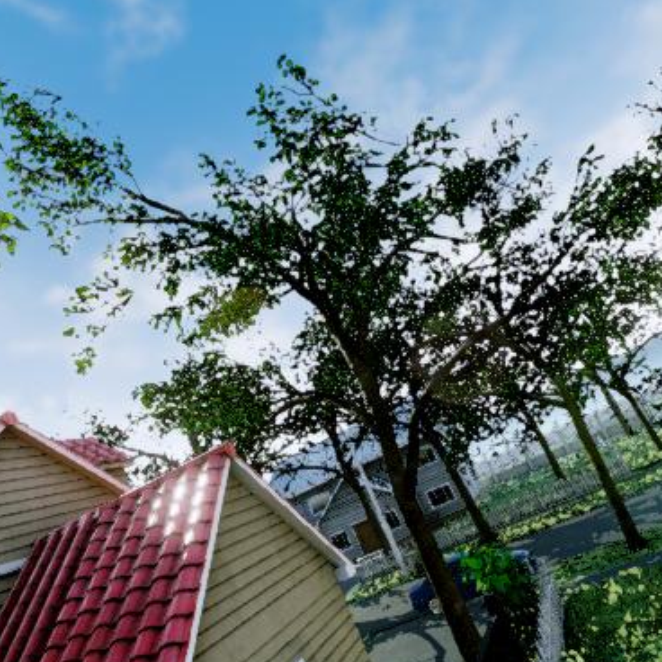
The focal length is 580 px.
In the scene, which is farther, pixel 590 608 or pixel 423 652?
pixel 423 652

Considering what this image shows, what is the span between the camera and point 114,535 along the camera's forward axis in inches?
433

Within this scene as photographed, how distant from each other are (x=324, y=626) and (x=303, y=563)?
130 cm

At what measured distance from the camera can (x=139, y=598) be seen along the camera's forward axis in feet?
30.3

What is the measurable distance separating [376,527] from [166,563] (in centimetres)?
2750

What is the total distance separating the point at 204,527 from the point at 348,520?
108 feet

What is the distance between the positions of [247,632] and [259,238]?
6.95 m

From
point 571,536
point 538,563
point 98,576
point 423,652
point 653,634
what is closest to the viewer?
point 98,576

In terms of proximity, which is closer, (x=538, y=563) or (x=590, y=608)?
(x=590, y=608)

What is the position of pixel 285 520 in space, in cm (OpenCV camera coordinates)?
(-99, 415, 1249)

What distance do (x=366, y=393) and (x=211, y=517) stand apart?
423 cm

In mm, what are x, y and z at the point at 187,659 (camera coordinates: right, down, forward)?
(-1960, 4520, 7864)

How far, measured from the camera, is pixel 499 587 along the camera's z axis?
14200 millimetres

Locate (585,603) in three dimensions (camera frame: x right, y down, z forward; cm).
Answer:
(635, 681, 1419)

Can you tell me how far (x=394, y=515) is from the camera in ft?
130

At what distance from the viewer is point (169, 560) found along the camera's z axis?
31.1 ft

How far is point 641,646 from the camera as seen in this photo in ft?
34.9

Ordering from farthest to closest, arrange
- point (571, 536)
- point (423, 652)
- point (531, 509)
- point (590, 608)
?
1. point (531, 509)
2. point (571, 536)
3. point (423, 652)
4. point (590, 608)

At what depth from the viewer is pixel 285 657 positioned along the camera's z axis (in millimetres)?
10194

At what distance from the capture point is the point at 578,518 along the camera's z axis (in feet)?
82.1

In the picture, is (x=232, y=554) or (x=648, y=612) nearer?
(x=232, y=554)

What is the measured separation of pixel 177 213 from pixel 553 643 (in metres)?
12.1

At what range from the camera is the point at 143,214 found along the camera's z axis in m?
11.1
